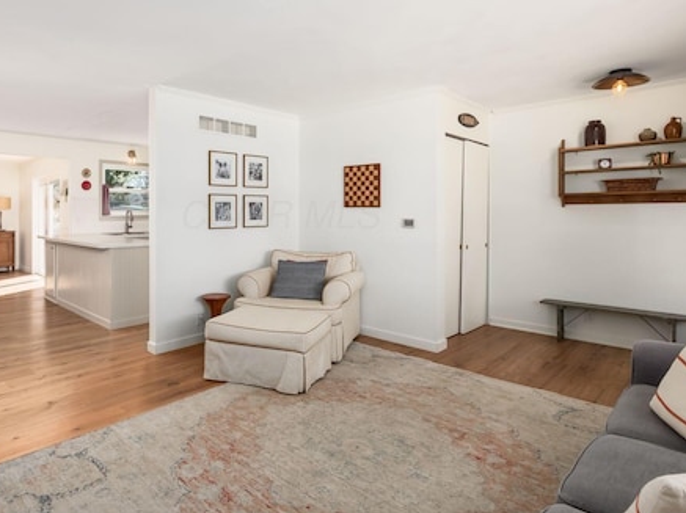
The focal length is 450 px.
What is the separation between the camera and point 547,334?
4.99m

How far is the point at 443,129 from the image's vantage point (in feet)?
13.8

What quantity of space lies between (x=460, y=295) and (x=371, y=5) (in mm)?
3154

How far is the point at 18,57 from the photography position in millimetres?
2822

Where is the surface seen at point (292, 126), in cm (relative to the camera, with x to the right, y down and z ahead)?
(-60, -153, 508)

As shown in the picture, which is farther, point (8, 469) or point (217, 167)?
point (217, 167)

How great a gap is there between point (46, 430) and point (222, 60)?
8.74 feet

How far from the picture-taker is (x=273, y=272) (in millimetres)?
4500

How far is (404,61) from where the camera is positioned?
3322mm

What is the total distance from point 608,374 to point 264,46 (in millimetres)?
3596

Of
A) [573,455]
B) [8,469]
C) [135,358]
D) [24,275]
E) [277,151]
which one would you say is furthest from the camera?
[24,275]

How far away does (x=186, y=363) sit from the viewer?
3.76 metres

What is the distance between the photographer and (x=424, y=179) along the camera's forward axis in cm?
427

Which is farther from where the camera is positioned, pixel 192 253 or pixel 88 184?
pixel 88 184

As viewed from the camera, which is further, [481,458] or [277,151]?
[277,151]

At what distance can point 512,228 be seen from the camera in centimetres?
513

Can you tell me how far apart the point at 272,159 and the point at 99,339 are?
8.46 feet

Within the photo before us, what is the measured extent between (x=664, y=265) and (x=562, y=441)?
97.7 inches

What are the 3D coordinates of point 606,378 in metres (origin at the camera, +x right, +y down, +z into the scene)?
(1.95, 0.89, 3.83)

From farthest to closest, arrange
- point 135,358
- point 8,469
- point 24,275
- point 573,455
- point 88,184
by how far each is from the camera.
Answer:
point 24,275, point 88,184, point 135,358, point 573,455, point 8,469

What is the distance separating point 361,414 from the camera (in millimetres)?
2995

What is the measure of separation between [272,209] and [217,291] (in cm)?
111

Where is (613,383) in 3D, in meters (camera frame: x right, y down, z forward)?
(1.94, 0.90, 3.73)
